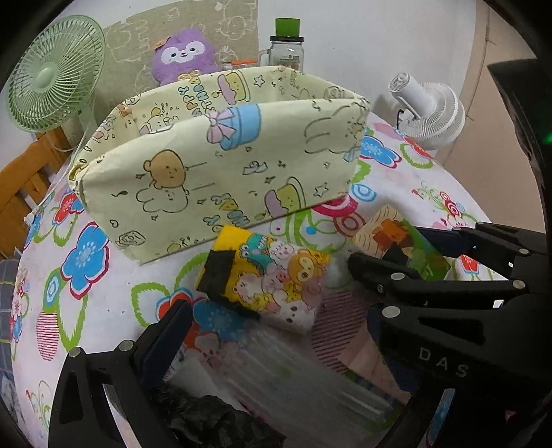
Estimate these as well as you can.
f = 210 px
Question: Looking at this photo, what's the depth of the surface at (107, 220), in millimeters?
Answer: The depth is 94 millimeters.

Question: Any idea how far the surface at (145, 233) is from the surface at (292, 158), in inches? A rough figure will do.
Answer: Close to 4 inches.

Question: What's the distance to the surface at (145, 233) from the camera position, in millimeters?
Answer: Roughly 118 millimeters.

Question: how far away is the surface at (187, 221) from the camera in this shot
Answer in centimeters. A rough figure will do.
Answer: Maybe 13 centimeters.

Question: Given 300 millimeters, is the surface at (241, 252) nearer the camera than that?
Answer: yes

